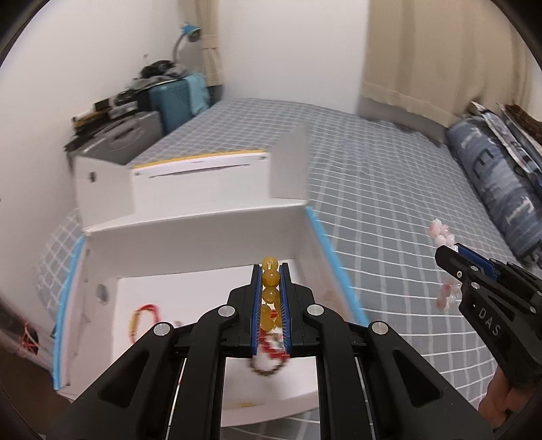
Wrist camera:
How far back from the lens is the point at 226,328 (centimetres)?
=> It's roughly 6.9 cm from the lens.
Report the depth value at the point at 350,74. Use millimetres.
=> 853 mm, roughly.
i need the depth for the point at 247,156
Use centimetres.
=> Looks like 47.1 cm.
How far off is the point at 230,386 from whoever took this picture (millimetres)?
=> Somewhere near 200 mm.
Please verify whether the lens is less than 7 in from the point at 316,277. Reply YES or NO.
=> NO
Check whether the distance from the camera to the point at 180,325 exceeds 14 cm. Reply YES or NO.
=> YES
